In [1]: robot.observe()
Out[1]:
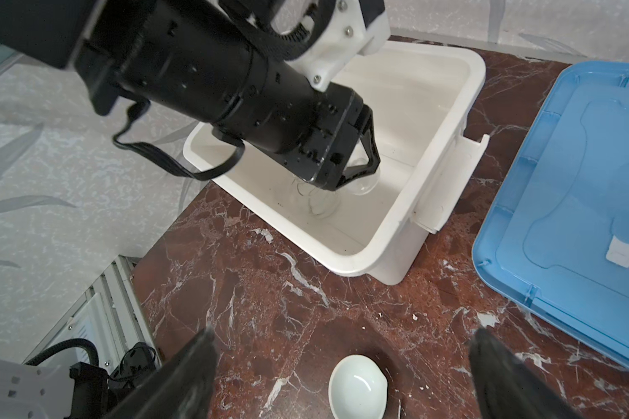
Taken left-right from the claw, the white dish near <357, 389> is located 2 cm to the right.
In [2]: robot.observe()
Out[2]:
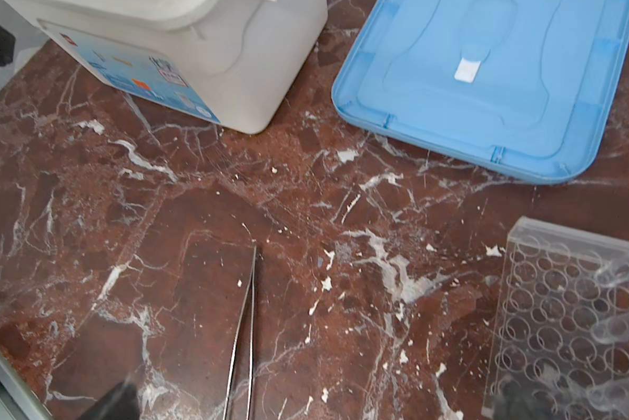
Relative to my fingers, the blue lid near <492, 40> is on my right.
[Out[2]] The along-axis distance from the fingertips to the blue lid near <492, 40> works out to 34 cm.
